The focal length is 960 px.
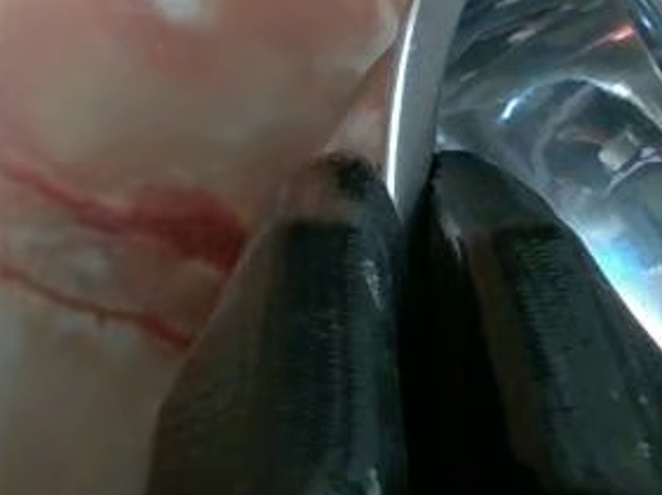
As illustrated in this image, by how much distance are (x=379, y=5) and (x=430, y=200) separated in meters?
0.111

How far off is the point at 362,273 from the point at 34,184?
2.62 inches

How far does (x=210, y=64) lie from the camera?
6.09 inches

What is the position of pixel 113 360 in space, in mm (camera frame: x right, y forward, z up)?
(-28, 126, -14)

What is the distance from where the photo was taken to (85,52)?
0.137m

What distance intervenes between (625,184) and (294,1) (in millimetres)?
82

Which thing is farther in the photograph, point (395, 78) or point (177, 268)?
point (177, 268)

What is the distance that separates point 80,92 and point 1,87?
0.041ft

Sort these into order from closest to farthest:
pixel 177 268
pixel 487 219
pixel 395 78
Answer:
1. pixel 487 219
2. pixel 395 78
3. pixel 177 268

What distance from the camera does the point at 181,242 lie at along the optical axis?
140 millimetres

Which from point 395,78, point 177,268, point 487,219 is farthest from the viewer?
point 177,268

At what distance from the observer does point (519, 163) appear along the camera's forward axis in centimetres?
19.3

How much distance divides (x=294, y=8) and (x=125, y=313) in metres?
0.074

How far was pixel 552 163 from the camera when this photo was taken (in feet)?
0.648

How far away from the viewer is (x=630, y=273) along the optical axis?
207mm

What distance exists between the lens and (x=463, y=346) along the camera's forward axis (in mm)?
71

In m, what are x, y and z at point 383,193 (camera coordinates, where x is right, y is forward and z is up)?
(0.005, 0.093, 0.005)

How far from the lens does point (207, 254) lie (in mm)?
143

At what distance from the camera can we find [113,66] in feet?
0.461

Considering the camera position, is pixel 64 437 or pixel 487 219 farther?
pixel 64 437

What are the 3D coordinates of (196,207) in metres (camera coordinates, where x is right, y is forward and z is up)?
(-0.020, 0.144, 0.006)

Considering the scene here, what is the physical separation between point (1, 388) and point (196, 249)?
0.037 m

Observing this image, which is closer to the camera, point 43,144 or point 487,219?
point 487,219
